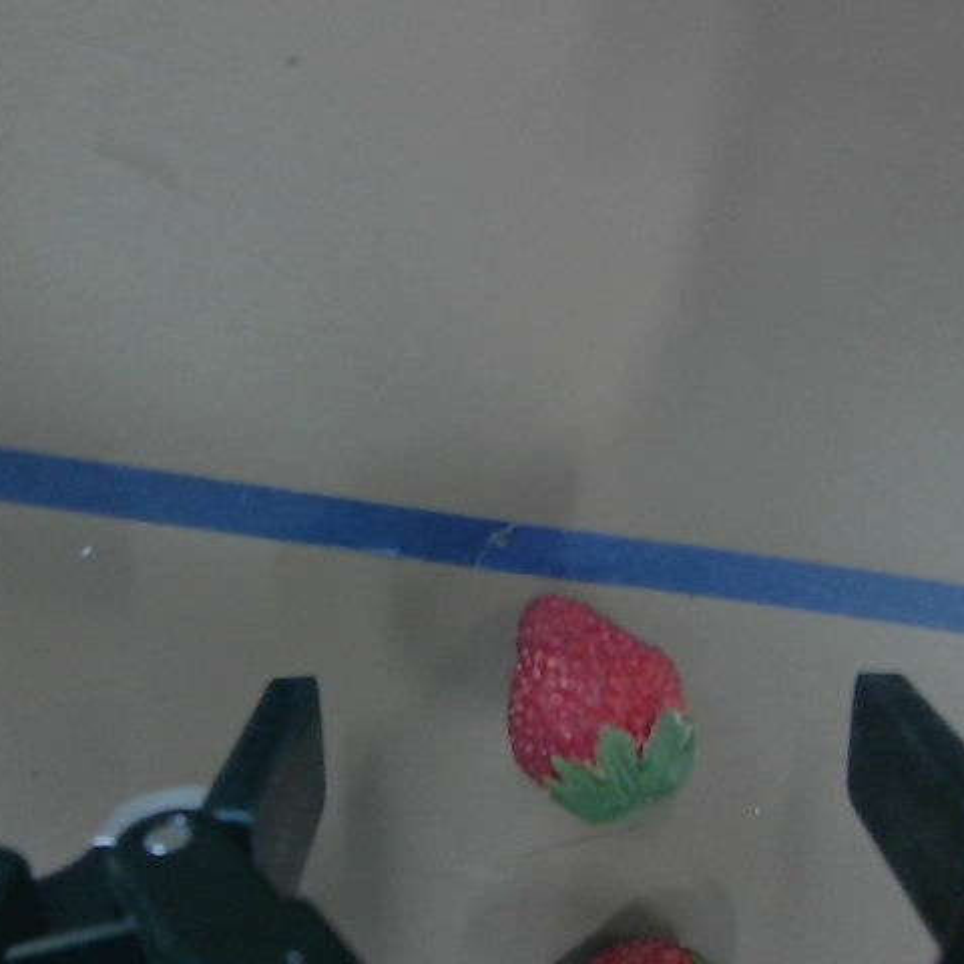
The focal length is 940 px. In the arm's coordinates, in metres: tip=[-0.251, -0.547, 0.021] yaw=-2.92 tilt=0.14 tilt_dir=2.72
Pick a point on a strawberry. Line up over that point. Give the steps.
Strawberry: at (601, 732)
Spot straight below the gripper: (583, 707)
Error right in the picture: about 0.002 m
Error up in the picture: about -0.004 m
Picture right, in the arm's axes = (cos(yaw), sin(yaw)) = (cos(-2.92), sin(-2.92)) = (-0.976, -0.220)
Picture up, in the arm's axes = (-sin(yaw), cos(yaw)) = (0.220, -0.976)
Move = error right * picture right + error up * picture up = 0.002 * (-0.976, -0.220) + (-0.004) * (0.220, -0.976) = (-0.003, 0.003) m
New position = tip + move = (-0.251, -0.547) + (-0.003, 0.003) = (-0.254, -0.544) m
Length of the move = sqrt((-0.003)^2 + 0.003^2) = 0.004 m
Lined up before moving (within 0.02 m)? 0.004 < 0.02, so yes
